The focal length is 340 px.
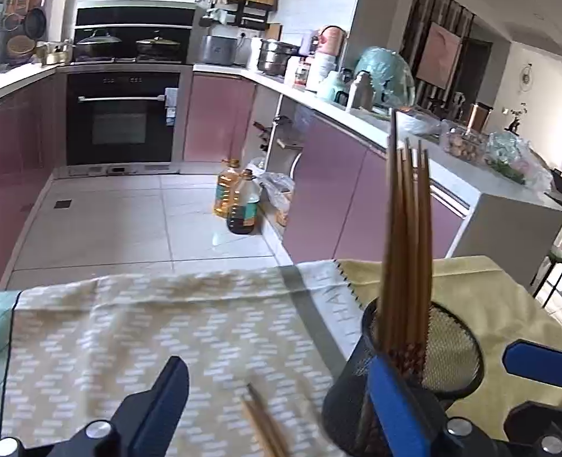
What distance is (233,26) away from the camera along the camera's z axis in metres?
2.405

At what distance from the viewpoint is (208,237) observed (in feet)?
5.823

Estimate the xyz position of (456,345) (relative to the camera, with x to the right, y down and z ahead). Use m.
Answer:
(0.125, 0.079, 0.210)

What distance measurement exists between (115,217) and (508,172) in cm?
185.9

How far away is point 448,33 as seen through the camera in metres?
3.030

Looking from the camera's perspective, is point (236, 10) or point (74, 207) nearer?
point (74, 207)

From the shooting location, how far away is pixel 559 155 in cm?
458.5

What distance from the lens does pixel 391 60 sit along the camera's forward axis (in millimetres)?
1494

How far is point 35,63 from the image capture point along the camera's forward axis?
5.763 ft

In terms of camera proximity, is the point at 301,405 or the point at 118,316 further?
the point at 118,316

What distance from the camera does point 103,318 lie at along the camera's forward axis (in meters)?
0.263

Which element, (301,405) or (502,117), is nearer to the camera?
(301,405)

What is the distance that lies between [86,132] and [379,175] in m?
1.934

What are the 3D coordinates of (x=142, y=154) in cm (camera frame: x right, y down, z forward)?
(-94.9, -53.7, 221.9)

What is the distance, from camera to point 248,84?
2126mm

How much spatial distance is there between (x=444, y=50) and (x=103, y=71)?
3.339 m

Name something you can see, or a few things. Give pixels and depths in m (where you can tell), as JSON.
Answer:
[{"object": "black wire-mesh cup", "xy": [451, 363]}, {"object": "brown wooden chopsticks", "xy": [409, 246], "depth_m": 0.220}, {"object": "patterned cream-and-green tablecloth", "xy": [142, 335], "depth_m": 0.263}]

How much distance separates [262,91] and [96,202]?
3.875ft
